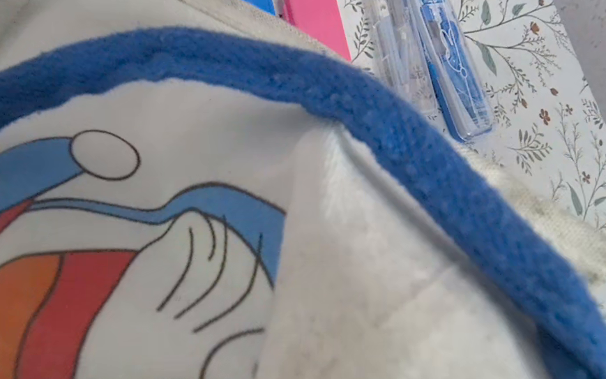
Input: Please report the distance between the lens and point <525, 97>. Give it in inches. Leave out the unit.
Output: 20.9
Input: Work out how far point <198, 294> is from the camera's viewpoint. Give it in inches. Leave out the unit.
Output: 4.7
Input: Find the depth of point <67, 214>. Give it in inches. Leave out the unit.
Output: 5.1
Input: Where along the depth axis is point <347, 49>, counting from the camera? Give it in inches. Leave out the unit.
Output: 16.4
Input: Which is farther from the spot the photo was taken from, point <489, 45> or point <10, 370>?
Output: point <489, 45>
